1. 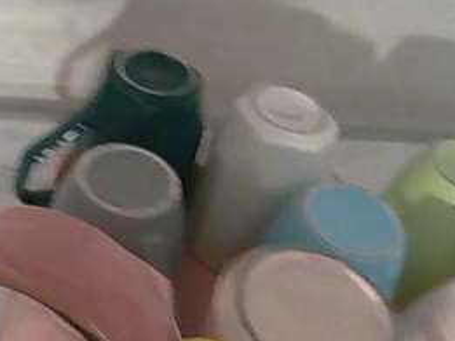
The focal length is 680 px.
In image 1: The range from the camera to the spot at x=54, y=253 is eight centimetres.
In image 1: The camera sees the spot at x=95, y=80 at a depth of fifty-five centimetres.
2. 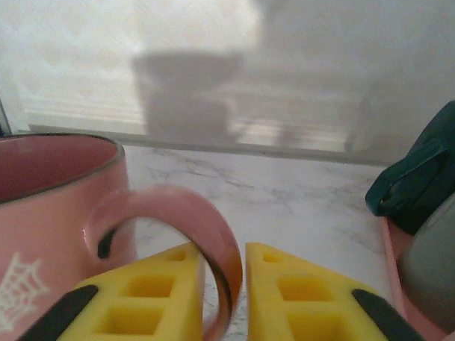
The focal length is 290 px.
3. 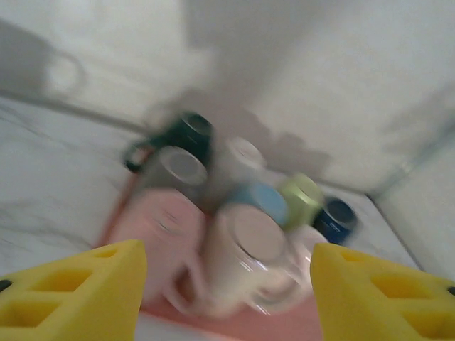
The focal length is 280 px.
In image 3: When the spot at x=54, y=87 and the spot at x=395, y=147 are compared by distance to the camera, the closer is the spot at x=54, y=87.
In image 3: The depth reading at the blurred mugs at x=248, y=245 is twenty-seven centimetres.
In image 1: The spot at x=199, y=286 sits forty-four centimetres from the camera.
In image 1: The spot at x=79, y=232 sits eight centimetres from the camera.
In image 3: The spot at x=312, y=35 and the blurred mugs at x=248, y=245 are thirty-eight centimetres apart.
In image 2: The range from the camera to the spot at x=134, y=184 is twenty-nine centimetres.
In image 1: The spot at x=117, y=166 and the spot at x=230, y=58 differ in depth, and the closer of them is the spot at x=117, y=166.
